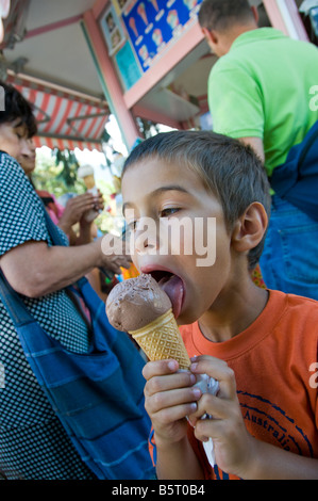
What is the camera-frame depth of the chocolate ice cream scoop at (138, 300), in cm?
28.0
